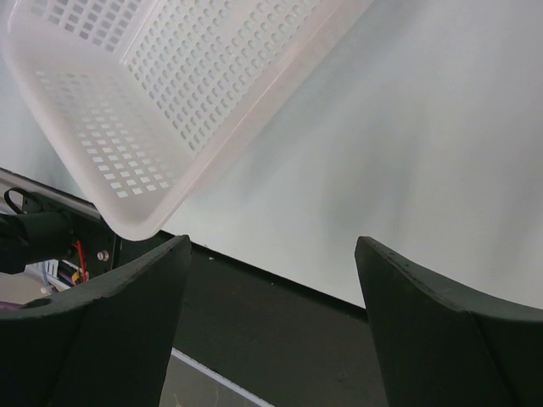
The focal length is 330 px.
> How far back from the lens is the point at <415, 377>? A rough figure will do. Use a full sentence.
The point at <415, 377> is at a depth of 9 centimeters.
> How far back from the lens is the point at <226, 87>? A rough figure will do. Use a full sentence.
The point at <226, 87> is at a depth of 33 centimeters.
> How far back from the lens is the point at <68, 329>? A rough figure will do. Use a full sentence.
The point at <68, 329> is at a depth of 6 centimeters.
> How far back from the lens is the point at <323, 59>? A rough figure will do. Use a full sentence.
The point at <323, 59> is at a depth of 28 centimeters.
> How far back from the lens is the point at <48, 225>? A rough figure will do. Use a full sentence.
The point at <48, 225> is at a depth of 40 centimeters.
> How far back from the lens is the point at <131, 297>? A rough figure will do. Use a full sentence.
The point at <131, 297> is at a depth of 9 centimeters.
